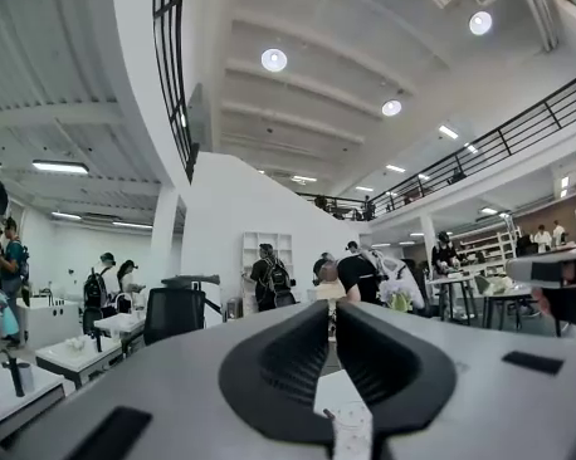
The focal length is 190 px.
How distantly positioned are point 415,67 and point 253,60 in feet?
15.93

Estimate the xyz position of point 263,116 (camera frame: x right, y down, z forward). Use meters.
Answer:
(-1.023, -4.036, 6.206)

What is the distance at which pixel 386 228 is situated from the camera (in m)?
6.39

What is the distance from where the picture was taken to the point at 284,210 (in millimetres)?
4442

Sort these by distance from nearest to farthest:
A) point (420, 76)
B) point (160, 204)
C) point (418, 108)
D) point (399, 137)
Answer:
point (160, 204) → point (420, 76) → point (418, 108) → point (399, 137)

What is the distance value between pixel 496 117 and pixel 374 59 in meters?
3.86

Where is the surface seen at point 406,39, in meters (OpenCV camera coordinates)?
(2.841, -4.989, 2.843)

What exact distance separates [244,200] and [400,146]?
587.4 centimetres

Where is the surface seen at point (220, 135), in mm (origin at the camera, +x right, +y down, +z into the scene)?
(-2797, -3665, 7023)

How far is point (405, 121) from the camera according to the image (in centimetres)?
526.1

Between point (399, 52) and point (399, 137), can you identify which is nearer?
point (399, 52)

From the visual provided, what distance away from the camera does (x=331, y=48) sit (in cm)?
353.0

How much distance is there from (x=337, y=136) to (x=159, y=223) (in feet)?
22.57

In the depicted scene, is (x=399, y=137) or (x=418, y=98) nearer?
(x=418, y=98)

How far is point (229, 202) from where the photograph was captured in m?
4.15

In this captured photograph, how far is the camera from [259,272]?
3167mm

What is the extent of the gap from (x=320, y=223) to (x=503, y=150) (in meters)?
5.04

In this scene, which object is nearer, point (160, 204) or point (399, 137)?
point (160, 204)

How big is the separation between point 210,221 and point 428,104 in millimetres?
7226

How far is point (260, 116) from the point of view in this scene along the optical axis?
623.5cm

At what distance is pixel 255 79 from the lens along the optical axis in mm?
4907

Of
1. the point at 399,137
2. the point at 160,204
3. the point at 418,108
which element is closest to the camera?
the point at 160,204

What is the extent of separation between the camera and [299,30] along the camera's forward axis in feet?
10.66
